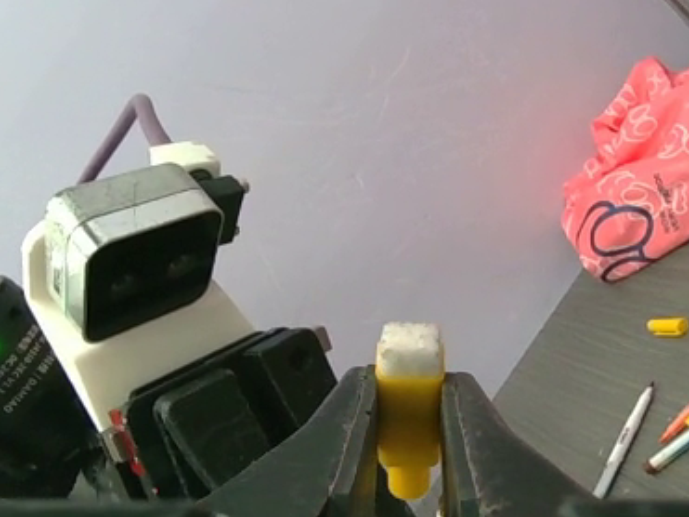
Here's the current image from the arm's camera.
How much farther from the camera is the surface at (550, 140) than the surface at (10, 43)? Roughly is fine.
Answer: 122 millimeters
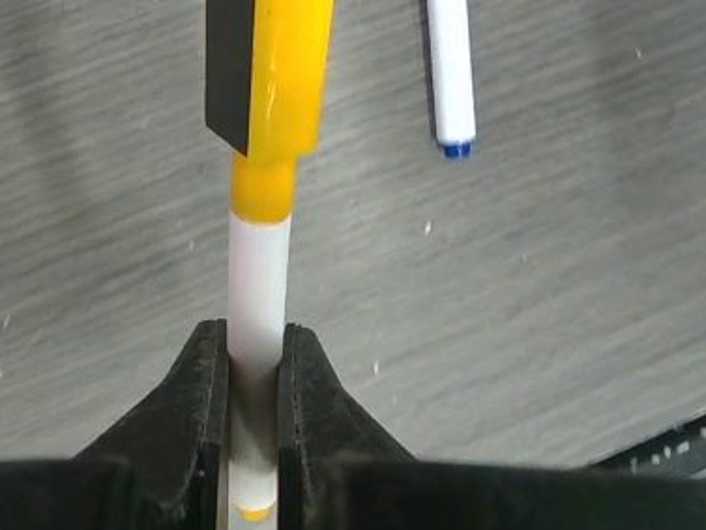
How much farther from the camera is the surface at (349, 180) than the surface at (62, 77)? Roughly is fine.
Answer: 35 millimeters
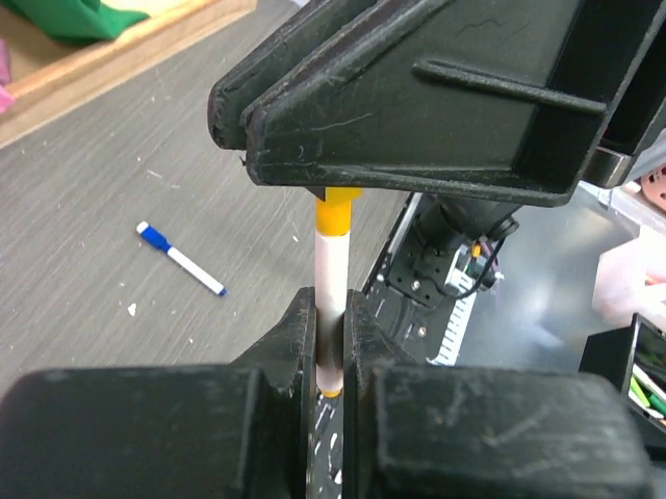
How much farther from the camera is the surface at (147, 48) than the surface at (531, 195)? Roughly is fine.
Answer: 379 millimeters
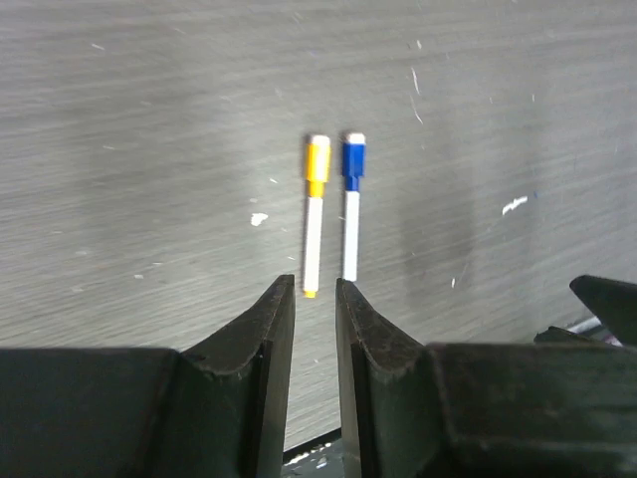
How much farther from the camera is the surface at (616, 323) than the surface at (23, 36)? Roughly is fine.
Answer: 44 millimeters
